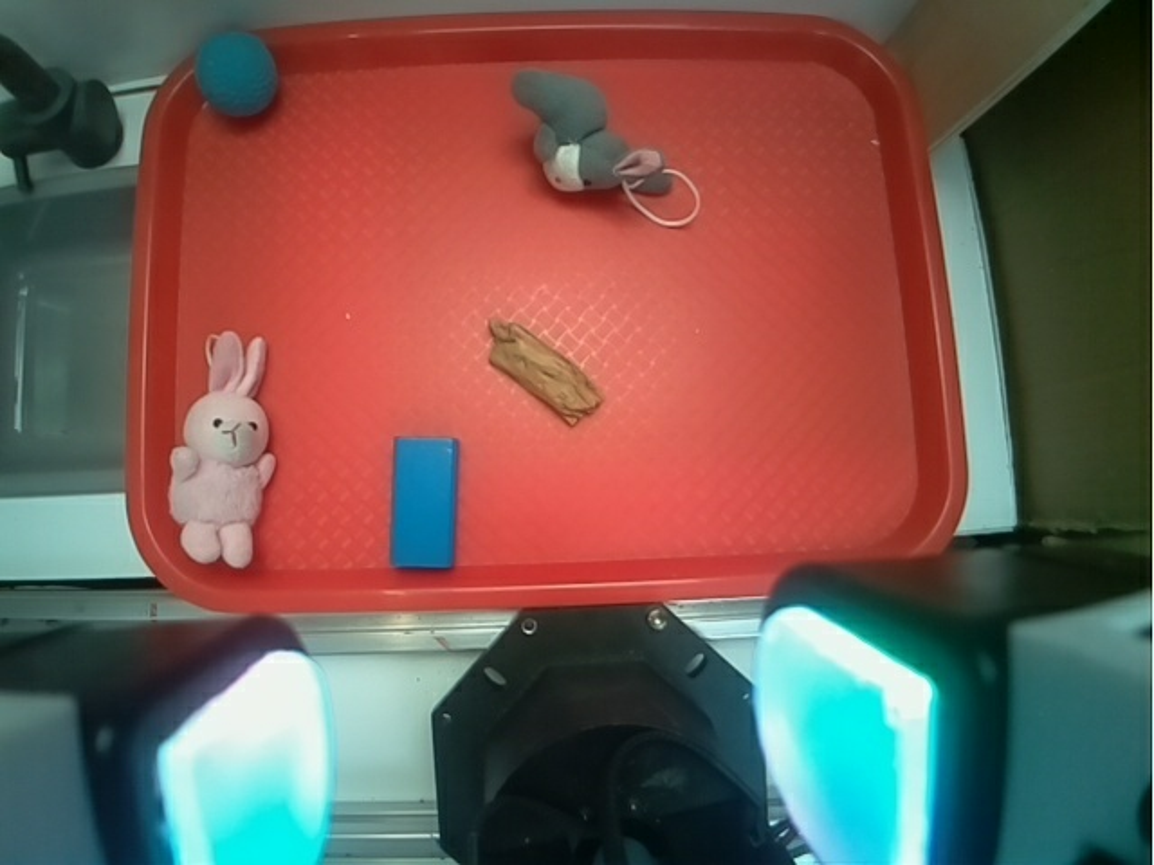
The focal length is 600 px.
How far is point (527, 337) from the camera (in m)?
0.308
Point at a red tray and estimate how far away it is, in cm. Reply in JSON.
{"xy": [767, 343], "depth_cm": 31.5}
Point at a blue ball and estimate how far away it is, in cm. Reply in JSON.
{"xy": [235, 62], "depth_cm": 29.3}
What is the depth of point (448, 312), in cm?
31.4
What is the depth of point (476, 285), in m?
0.315
